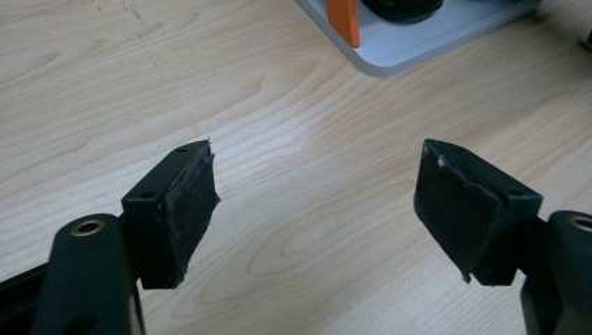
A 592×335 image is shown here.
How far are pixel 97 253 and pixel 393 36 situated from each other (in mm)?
278

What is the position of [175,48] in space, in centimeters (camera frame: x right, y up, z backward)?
(-10.1, 10.0, -25.2)

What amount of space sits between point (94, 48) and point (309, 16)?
187 mm

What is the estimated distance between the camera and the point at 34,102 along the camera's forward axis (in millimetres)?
216

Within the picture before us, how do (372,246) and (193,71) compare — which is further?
(193,71)

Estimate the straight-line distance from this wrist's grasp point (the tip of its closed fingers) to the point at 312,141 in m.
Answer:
0.113

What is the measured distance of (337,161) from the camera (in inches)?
8.44

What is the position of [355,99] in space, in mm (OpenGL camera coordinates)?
(47, 54, -243)

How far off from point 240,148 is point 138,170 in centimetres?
6.8

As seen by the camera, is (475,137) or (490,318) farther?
(475,137)

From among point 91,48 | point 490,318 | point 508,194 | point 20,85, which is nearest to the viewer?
point 508,194

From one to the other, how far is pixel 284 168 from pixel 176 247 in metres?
0.135

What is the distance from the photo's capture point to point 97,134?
0.682ft

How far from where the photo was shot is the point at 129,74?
0.235 meters

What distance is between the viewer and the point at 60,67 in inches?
9.16

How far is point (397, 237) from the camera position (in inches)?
7.54

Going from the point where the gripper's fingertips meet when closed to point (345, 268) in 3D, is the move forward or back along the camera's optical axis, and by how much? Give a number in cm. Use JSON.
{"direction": "forward", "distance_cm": 7.2}

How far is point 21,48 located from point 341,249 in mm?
289

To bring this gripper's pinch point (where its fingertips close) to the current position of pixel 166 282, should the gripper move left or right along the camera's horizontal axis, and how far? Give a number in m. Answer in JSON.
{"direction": "left", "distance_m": 0.037}

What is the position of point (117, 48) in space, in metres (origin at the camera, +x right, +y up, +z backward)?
(-0.146, 0.098, -0.247)

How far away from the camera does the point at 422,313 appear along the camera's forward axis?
172mm

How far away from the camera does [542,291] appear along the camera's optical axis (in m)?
0.067

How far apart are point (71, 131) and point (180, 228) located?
7.21 inches

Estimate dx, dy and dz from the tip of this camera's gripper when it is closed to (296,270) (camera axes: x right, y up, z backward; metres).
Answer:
(-0.004, -0.065, -0.070)

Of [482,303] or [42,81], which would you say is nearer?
[482,303]

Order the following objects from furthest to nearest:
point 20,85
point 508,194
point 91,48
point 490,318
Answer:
point 91,48 → point 20,85 → point 490,318 → point 508,194

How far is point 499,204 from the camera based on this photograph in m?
0.071
